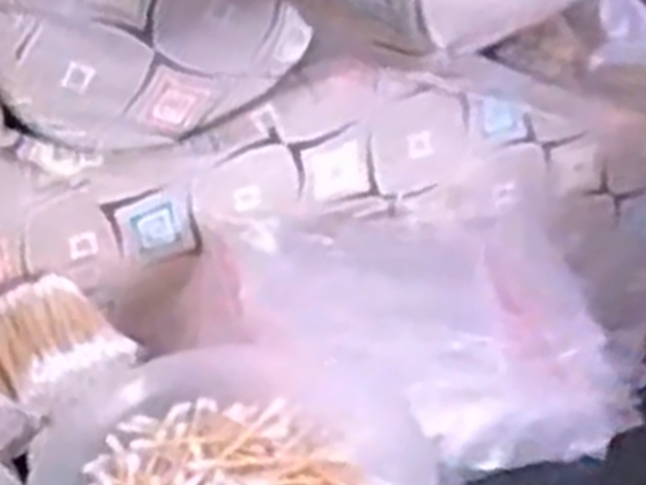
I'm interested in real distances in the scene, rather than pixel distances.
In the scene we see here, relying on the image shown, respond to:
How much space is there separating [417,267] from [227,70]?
0.146 metres

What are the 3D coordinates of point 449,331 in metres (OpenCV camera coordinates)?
(0.063, 0.045, 0.635)

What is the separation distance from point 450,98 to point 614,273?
21.8 centimetres

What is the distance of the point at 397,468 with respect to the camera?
54.8cm

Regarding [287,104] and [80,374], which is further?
[287,104]

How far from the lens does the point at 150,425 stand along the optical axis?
21.91 inches

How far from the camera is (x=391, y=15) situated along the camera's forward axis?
1.601ft

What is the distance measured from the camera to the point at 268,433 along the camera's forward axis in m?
0.551

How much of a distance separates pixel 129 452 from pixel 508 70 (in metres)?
0.338

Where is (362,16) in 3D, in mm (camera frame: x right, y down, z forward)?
(15, -88, 493)

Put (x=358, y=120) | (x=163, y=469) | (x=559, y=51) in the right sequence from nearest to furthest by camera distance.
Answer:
(x=163, y=469)
(x=358, y=120)
(x=559, y=51)

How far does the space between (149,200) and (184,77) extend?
68 mm

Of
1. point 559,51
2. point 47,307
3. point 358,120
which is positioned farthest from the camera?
point 559,51

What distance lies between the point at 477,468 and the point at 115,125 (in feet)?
0.796

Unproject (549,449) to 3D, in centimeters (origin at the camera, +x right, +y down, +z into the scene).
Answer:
(10.9, 10.0, 60.7)

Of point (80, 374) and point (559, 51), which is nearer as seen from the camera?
point (80, 374)

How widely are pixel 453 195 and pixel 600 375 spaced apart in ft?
0.472

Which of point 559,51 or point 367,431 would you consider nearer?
point 367,431

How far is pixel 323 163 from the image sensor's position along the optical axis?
0.678 m

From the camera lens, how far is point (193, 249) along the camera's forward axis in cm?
66.2

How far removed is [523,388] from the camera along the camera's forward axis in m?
0.616

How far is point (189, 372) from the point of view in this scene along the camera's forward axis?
1.909 feet

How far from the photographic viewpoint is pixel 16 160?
587 mm
